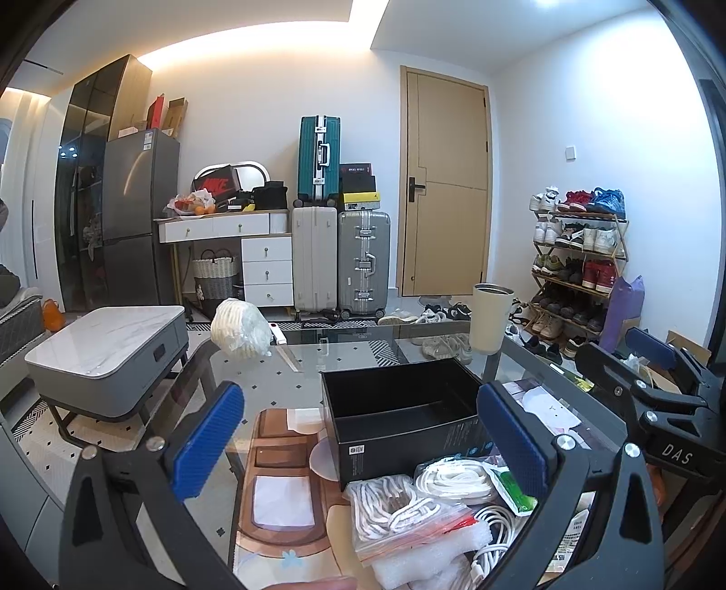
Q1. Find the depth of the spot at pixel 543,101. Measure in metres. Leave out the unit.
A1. 1.43

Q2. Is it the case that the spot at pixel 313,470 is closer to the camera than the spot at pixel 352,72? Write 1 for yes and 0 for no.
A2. 1

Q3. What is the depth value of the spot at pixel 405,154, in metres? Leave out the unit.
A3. 2.10

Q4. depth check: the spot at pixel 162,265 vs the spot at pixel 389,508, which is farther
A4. spot at pixel 162,265

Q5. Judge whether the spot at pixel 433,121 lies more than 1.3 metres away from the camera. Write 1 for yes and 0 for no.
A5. 1

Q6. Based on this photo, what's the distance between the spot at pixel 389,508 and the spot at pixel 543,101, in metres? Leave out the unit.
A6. 2.60

